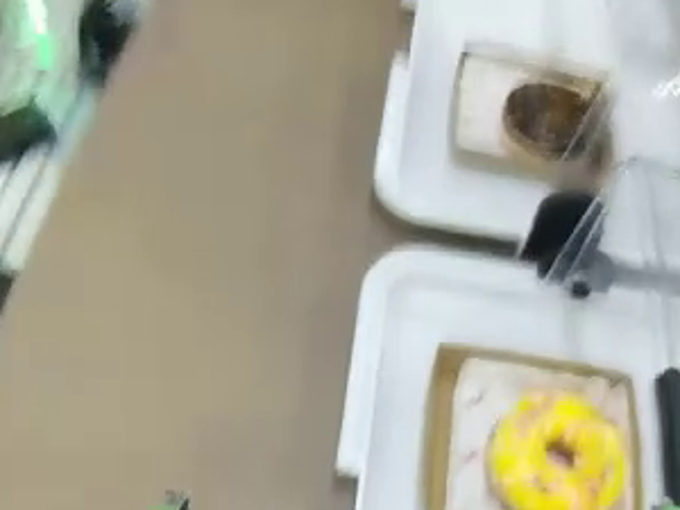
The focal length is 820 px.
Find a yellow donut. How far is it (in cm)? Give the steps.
Location: (558, 456)
Edge pixels: (501, 419), (611, 507)
Span in the image = √((611 − 501)² + (507 − 419)²) = 141 px
Actual span ≈ 9.3 cm
Distance from the camera = focal length × actual span ÷ span in the image = 820 × 9.3 ÷ 141 = 54.1 cm
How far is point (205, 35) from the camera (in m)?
0.752
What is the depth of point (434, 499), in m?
0.516
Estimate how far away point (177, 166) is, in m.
0.658
